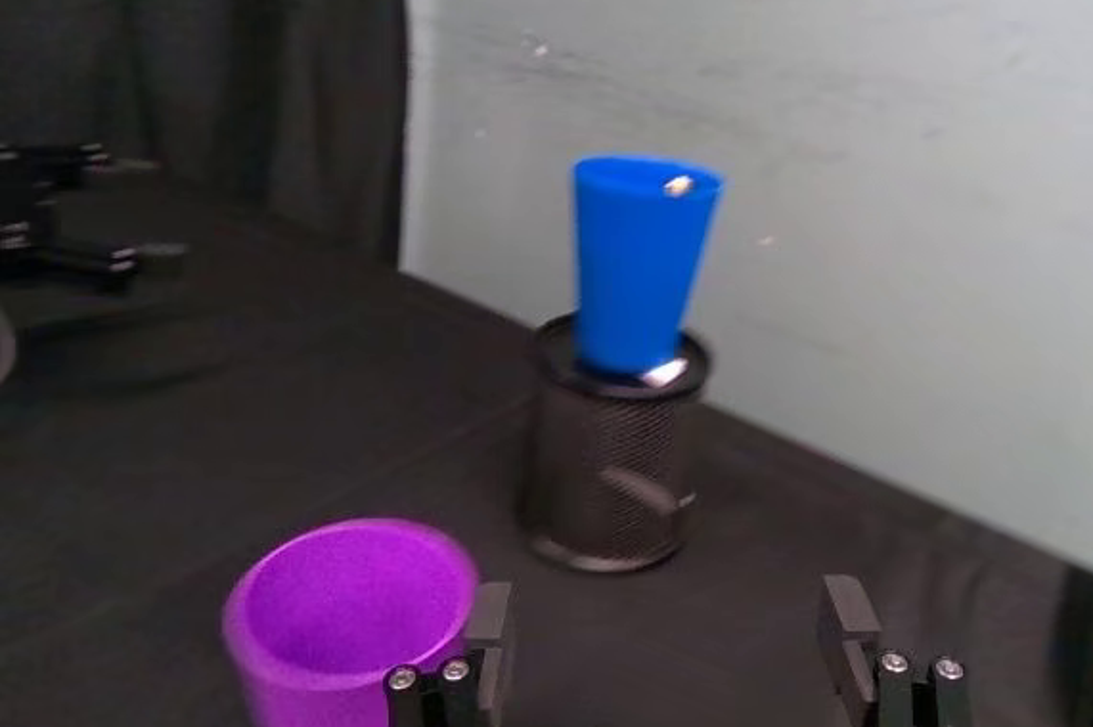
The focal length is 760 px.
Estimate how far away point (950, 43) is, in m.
0.65
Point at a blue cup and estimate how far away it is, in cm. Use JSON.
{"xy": [644, 209], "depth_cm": 28.7}
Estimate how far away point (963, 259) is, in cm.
69.4
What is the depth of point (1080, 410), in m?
0.68
